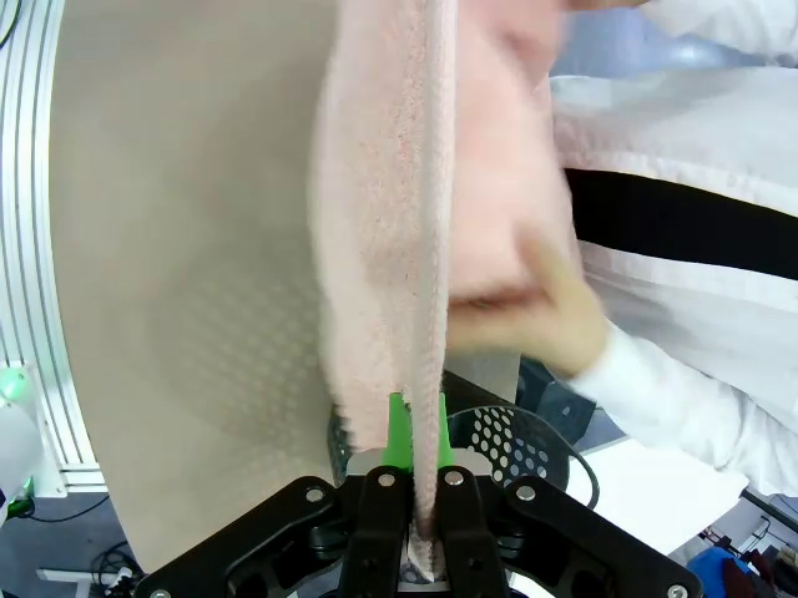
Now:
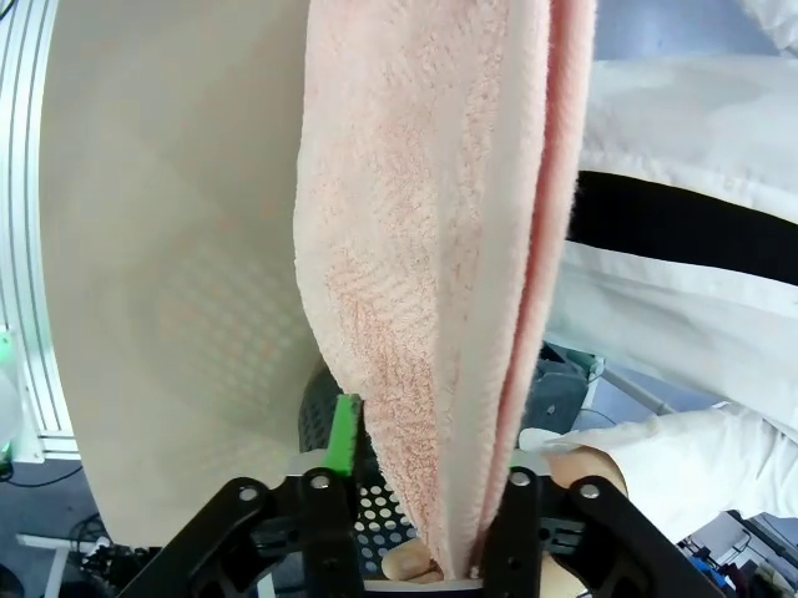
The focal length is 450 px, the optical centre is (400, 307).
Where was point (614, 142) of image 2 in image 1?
[620, 142]
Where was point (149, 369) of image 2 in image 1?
[174, 396]
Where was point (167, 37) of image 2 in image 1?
[174, 65]
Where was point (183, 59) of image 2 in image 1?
[192, 85]
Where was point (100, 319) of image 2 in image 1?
[122, 349]
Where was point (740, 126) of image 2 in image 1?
[738, 121]
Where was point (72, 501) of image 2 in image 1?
[93, 533]
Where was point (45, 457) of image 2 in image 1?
[68, 491]
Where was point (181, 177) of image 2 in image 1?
[197, 203]
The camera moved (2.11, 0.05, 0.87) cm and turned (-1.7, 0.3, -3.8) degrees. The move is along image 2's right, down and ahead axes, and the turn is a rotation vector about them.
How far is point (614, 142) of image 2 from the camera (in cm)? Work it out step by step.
Same point in image 1: (620, 142)
Lens distortion: too large to triangulate
Depth: about 43.4 cm
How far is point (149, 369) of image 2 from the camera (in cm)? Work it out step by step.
Same point in image 1: (174, 396)
Lens distortion: too large to triangulate
Depth: about 46.9 cm
